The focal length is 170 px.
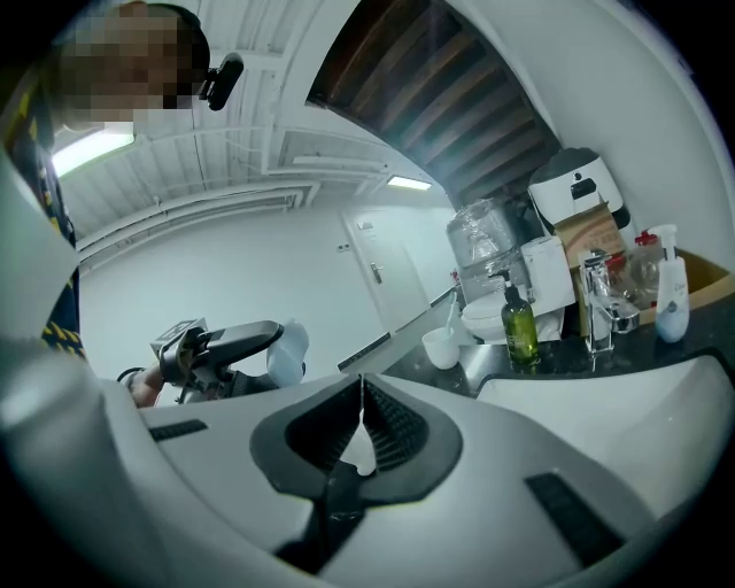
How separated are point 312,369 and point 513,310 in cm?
203.5

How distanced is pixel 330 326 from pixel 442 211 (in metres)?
4.406

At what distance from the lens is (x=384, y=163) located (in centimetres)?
217.8

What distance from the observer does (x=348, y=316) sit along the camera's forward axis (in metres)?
2.260

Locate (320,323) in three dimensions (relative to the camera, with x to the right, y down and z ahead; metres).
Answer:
(-0.551, 0.393, 2.044)

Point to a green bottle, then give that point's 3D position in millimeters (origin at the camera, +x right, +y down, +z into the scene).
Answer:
(518, 329), at (270, 68, 246)

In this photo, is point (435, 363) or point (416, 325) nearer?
point (435, 363)

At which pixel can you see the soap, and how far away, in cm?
[286, 349], 15.6 cm

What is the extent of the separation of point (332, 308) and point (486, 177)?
95.41 inches

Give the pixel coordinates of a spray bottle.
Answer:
[672,298]

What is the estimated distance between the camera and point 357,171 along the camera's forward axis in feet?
6.774

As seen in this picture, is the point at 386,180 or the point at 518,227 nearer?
the point at 518,227

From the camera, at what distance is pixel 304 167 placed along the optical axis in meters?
1.678

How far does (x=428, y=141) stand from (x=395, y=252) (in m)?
1.827

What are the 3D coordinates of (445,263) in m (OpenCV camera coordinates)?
(1.825, -0.637, 3.793)

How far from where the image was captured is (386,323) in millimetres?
2542

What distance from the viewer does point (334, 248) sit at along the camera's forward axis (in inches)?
93.92

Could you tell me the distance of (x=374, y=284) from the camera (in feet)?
8.513

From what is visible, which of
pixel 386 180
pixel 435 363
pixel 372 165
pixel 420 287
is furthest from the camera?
pixel 420 287

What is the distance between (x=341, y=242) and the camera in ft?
8.093
